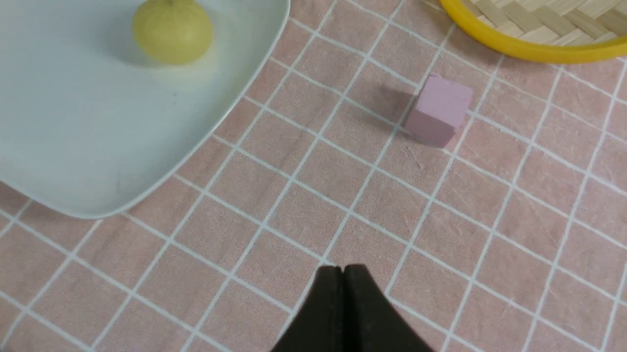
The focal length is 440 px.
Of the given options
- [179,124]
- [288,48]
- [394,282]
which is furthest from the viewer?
[288,48]

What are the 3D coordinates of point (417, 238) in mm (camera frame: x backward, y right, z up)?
(-320, 68, -40)

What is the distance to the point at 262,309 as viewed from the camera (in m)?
0.30

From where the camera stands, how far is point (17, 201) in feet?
1.02

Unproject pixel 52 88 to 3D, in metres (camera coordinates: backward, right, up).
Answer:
(-0.334, -0.202, 0.072)

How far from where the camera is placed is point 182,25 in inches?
12.44

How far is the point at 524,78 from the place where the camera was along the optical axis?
1.220 feet

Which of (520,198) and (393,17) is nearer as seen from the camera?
(520,198)

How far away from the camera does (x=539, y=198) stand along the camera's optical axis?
1.105 feet

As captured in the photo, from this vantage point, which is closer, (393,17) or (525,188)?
(525,188)

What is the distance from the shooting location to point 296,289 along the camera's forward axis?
11.91 inches

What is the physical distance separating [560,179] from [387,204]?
5.41 inches

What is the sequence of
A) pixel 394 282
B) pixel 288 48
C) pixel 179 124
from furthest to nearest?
pixel 288 48 > pixel 179 124 > pixel 394 282

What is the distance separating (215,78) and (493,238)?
0.793ft

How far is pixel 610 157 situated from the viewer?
1.155ft

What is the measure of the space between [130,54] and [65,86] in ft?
0.17

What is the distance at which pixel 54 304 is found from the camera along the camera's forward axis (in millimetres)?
289

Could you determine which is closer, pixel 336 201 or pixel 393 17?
pixel 336 201

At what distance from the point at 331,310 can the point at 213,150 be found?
0.26 meters

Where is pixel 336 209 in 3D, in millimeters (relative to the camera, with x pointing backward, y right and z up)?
(-323, 10, -18)

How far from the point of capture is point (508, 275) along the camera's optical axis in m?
0.32

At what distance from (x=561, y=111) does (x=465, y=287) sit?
0.557 ft

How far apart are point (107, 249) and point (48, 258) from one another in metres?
0.04
